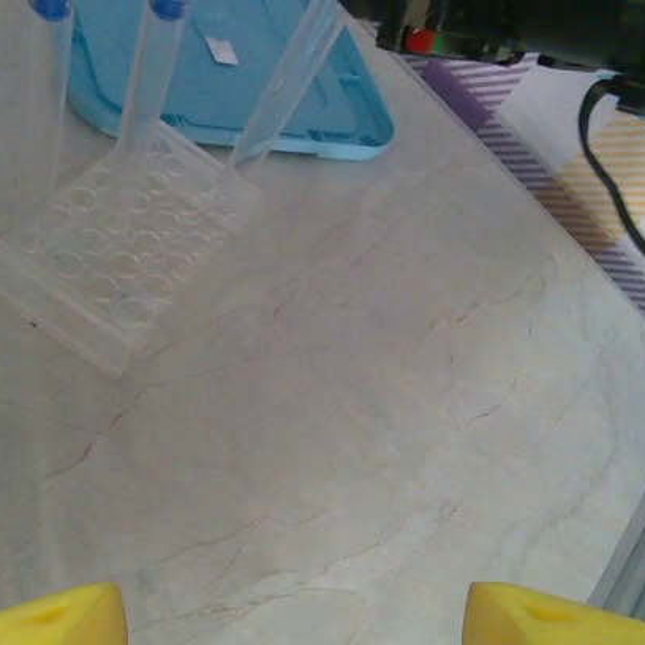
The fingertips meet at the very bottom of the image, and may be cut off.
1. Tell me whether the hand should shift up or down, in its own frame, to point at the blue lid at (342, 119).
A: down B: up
B
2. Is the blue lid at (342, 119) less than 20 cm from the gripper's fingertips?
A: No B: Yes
A
